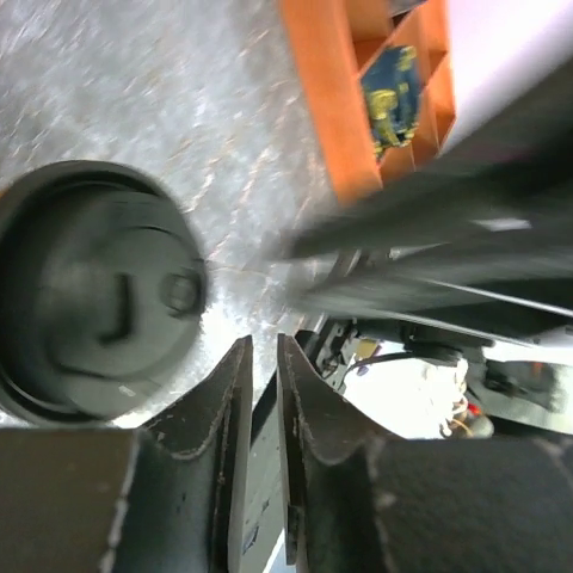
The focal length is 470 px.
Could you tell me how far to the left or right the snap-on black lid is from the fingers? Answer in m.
0.051 to the left
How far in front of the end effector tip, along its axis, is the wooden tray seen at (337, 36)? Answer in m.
0.290
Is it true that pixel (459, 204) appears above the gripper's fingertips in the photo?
yes
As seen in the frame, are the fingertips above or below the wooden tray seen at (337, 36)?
below
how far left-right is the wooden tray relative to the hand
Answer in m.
0.054 to the right
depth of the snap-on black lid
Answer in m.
0.132
